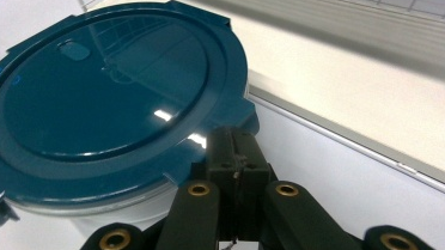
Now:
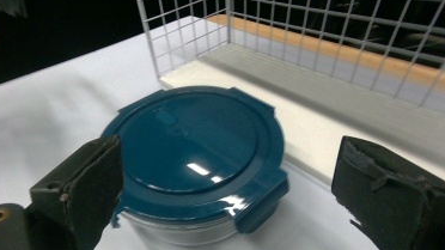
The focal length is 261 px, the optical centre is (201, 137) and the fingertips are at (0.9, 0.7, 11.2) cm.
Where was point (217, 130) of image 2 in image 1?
[151, 58]
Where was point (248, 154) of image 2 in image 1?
[196, 85]
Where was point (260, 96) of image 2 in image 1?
[213, 11]
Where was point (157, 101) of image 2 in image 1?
[64, 31]
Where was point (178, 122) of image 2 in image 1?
[95, 55]
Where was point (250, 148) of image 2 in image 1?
[199, 76]
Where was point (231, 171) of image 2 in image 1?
[175, 109]
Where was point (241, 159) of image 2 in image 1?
[187, 92]
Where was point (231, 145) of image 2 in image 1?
[172, 75]
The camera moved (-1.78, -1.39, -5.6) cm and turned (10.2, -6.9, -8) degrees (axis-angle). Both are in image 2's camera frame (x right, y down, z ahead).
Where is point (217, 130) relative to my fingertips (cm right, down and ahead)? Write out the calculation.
Match in image 1: (151, 58)
Lens distortion: small
Corrected for the turn = (151, 58) rotated by (-10.2, 6.9, 8) degrees = (192, 104)
Disparity in y = 104 - 130 = -26 px
Pixels from centre = 104 - 137 = -33 px
Depth = (focal length · move down - pixels from centre · move ahead) / disparity = (261 · (-1.39) - (-33) · (-5.6)) / (-26) = (-362.79 - 184.8) / (-26) = -547.59 / (-26) = 21.1 cm
Right of the camera = (x - centre x) · depth / focal length = (217 - 201) · 21.1 / 261 = 1.3 cm
Down from the camera = (y - centre y) · depth / focal length = (130 - 137) · 21.1 / 261 = -0.6 cm
Offset = (right, down, depth) - fingertips = (1.3, -0.6, 21.1) - (0.9, 0.7, 11.2) = (0.4, -1.3, 9.9) cm
Would closing now pinch that exact spot? no
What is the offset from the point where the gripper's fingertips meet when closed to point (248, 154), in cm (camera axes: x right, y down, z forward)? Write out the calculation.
Match in image 1: (196, 85)
Lens distortion: small
Corrected for the turn = (196, 85) rotated by (-10.2, 6.9, 8) degrees = (231, 134)
Disparity in y = 134 - 154 = -20 px
Pixels from centre = 134 - 137 = -3 px
Depth = (focal length · move down - pixels from centre · move ahead) / disparity = (261 · (-1.39) - (-3) · (-5.6)) / (-20) = (-362.79 - 16.8) / (-20) = -379.59 / (-20) = 19.0 cm
Right of the camera = (x - centre x) · depth / focal length = (248 - 201) · 19.0 / 261 = 3.4 cm
Down from the camera = (y - centre y) · depth / focal length = (154 - 137) · 19.0 / 261 = 1.2 cm
Offset = (right, down, depth) - fingertips = (3.4, 1.2, 19.0) - (0.9, 0.7, 11.2) = (2.5, 0.5, 7.8) cm
Would closing now pinch that exact spot? no
